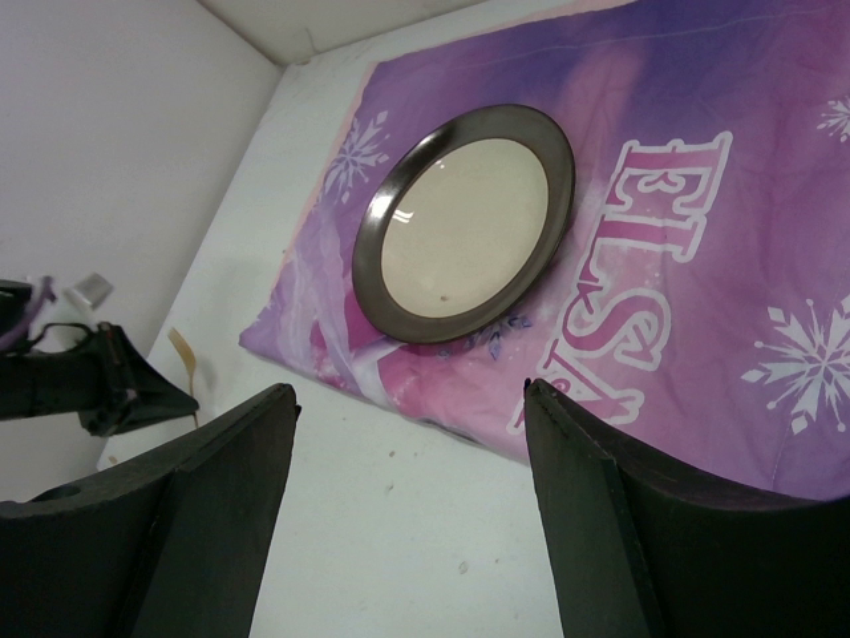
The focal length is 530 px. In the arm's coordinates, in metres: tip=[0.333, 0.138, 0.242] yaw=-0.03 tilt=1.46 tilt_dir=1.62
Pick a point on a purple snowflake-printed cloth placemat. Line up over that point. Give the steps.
Purple snowflake-printed cloth placemat: pixel (688, 311)
Going straight down, the gripper lands at: (643, 514)
Error right in the image ≈ 0.056 m
Error up in the image ≈ 0.107 m
Image right, in the arm's axes = (cos(yaw), sin(yaw)) = (cos(-0.03), sin(-0.03)) = (1.000, -0.030)
Image up, in the arm's axes = (-sin(yaw), cos(yaw)) = (0.030, 1.000)
Move = error right * image right + error up * image up = 0.056 * (1.000, -0.030) + 0.107 * (0.030, 1.000) = (0.059, 0.105) m
Target = tip + move = (0.333, 0.138) + (0.059, 0.105) = (0.392, 0.243) m
Length of the move = sqrt(0.059^2 + 0.105^2) = 0.120 m
Already lined up (within 0.02 m)? 0.120 >= 0.02, so no
